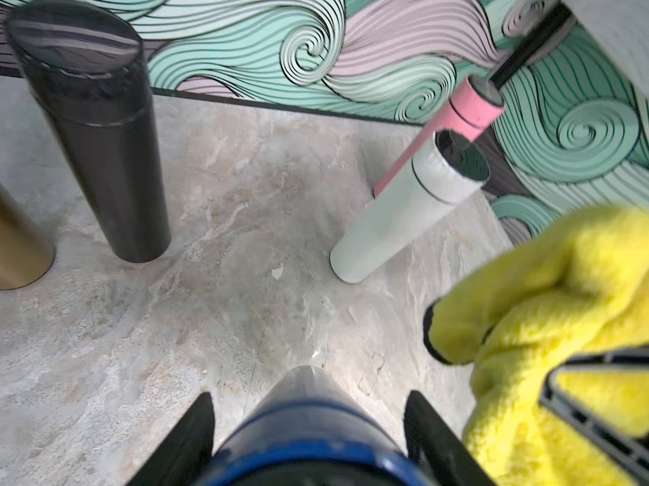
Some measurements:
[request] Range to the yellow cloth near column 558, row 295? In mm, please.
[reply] 111mm, roughly.
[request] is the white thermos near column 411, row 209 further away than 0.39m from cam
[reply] no
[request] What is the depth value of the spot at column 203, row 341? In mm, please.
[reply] 303mm or so.
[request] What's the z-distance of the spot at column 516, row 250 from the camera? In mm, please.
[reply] 132mm or so.
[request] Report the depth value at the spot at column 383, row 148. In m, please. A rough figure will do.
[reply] Depth: 0.61m.
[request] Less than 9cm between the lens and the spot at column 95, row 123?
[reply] no
